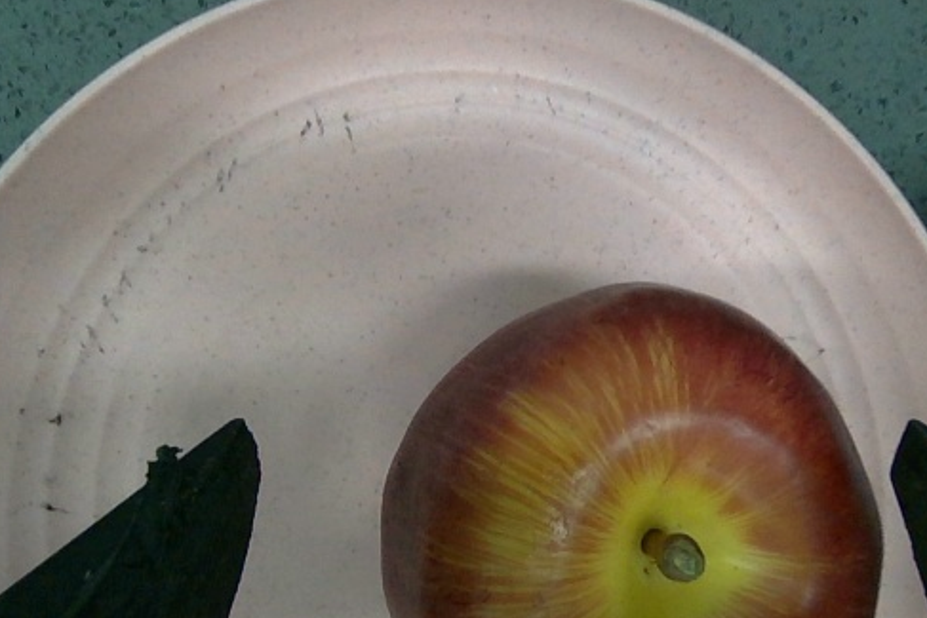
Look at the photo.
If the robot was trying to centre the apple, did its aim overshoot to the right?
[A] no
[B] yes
A
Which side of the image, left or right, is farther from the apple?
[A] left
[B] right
A
